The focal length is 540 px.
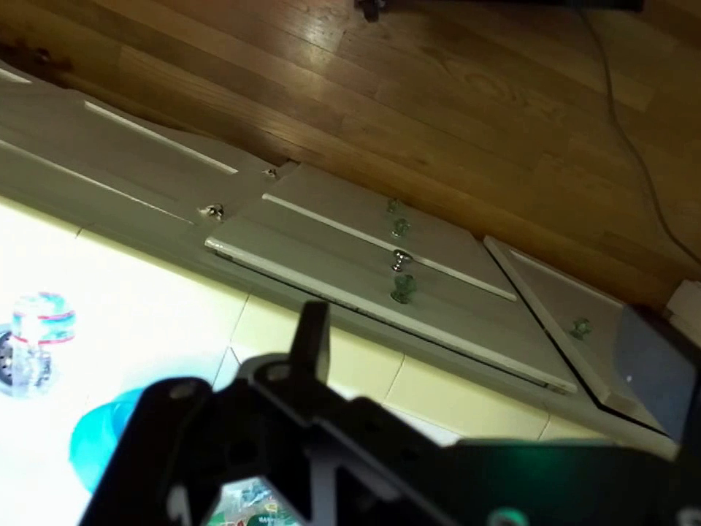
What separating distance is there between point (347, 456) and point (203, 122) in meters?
1.310

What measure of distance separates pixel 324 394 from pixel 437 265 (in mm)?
770

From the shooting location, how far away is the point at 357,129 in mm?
1285

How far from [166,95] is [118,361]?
0.935 m

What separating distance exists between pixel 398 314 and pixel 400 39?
2.807 ft

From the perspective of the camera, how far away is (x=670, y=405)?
0.423ft

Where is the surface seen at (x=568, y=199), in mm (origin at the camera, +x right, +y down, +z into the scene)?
(542, -157, 1316)

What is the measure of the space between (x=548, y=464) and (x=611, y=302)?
1317 mm

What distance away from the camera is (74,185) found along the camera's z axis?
573 millimetres

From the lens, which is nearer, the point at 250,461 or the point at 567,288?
the point at 250,461

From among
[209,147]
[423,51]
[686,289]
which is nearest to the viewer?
[209,147]

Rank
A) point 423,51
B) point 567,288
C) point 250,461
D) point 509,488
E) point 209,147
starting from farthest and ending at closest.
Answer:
1. point 423,51
2. point 567,288
3. point 209,147
4. point 250,461
5. point 509,488

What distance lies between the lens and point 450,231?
4.032ft

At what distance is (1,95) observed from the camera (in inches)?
31.36

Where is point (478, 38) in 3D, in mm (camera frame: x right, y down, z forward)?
(293, -513, 1216)

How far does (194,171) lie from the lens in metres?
0.856

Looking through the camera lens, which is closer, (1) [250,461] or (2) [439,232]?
(1) [250,461]

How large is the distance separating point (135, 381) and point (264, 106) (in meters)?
0.900

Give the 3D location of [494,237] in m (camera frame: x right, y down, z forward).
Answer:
(0.366, -0.066, 1.348)

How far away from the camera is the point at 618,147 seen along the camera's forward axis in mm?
1276

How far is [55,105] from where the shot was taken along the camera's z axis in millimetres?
876

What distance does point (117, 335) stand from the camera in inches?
19.85

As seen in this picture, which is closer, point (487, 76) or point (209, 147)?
point (209, 147)
